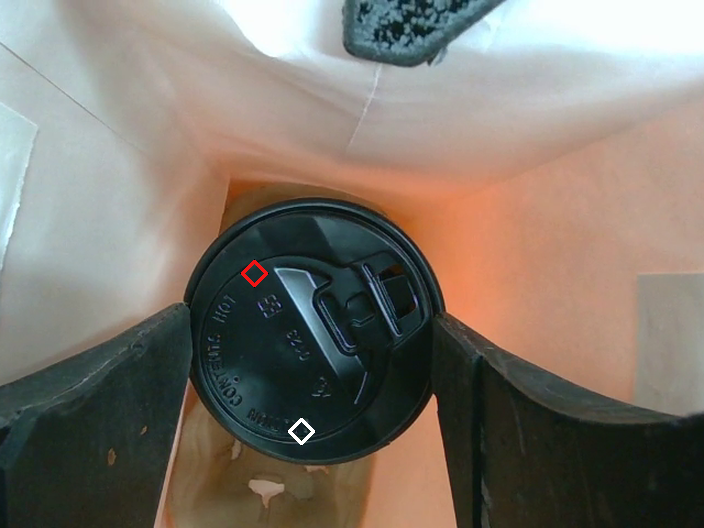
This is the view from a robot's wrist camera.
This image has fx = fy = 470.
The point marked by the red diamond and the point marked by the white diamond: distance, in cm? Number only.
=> 5.1
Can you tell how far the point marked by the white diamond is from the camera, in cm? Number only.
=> 14.7
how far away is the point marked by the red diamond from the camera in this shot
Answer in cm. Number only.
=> 14.5
